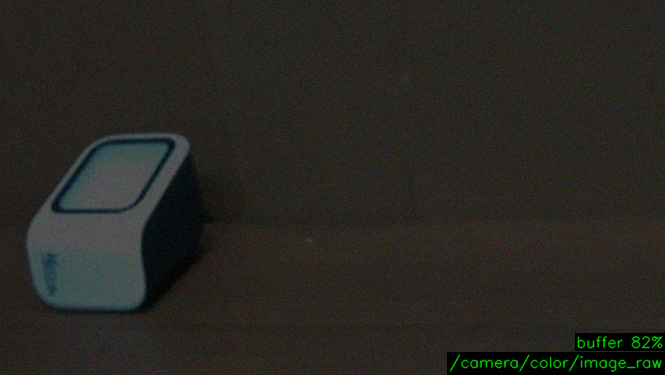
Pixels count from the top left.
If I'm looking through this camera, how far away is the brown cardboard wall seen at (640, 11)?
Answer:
548 millimetres
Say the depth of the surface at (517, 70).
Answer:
589 millimetres
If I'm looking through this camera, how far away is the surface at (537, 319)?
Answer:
484 millimetres
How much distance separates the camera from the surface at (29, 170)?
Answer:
766 millimetres
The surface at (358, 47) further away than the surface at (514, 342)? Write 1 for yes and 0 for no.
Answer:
1
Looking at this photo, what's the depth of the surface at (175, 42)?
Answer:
670 millimetres
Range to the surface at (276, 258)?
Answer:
626 millimetres
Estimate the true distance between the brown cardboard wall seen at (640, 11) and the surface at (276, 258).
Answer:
310 millimetres
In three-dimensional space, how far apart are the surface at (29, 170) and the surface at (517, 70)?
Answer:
437 millimetres
